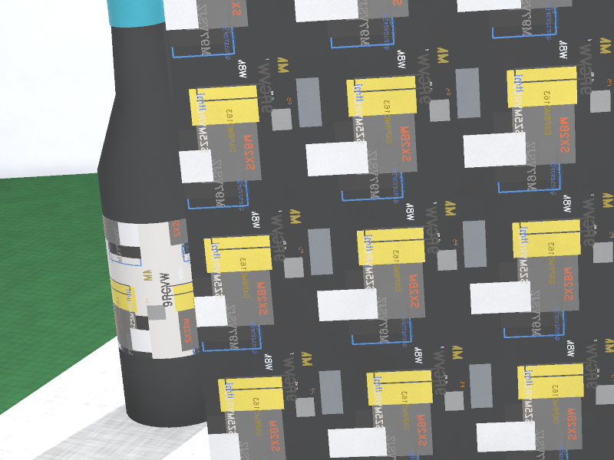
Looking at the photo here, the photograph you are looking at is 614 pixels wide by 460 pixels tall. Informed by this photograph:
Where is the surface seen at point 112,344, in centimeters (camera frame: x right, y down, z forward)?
(-11.9, 7.0, 96.4)

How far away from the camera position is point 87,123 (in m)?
3.98

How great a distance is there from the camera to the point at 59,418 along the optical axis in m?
0.86

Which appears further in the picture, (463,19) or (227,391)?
(227,391)

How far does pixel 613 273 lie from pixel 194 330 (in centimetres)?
26.4

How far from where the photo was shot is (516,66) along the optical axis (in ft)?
2.04

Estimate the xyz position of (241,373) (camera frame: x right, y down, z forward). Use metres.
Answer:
(-0.028, 0.061, 0.670)

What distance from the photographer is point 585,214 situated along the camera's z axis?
2.092 ft

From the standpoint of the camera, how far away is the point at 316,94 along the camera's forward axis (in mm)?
629

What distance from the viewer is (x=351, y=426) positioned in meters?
0.67

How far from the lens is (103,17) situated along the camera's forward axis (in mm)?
3896

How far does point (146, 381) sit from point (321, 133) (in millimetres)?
254

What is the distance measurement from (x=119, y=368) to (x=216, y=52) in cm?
34.5

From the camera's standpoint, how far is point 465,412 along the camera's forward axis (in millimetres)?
669

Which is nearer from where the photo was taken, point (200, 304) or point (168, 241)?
point (200, 304)

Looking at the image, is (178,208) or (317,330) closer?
(317,330)

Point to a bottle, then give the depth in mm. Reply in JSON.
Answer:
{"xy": [149, 226], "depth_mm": 808}

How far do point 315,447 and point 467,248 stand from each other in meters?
0.11
